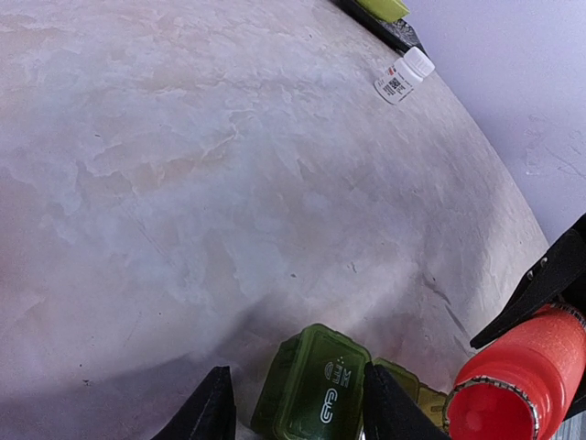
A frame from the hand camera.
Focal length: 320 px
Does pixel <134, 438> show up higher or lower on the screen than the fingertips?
Lower

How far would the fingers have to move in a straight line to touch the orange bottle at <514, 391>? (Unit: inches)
~2.9 in

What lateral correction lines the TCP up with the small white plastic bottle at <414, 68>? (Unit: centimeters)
Right: 11.3 cm

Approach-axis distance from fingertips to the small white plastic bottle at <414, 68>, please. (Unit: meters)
~0.240 m

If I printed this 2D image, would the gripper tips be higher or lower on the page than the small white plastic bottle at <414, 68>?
Lower

